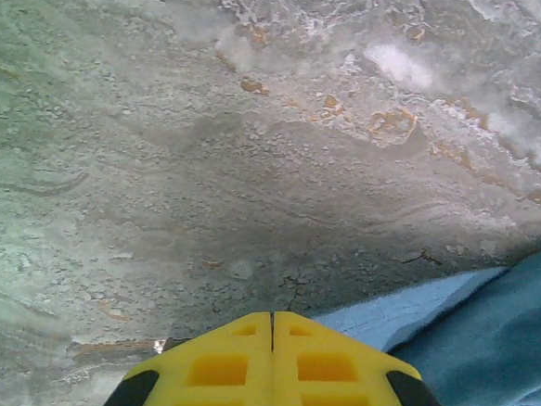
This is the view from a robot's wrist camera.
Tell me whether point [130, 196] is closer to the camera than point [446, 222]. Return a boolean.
true
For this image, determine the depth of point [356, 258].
17.7 centimeters
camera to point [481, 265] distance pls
18.8 centimeters
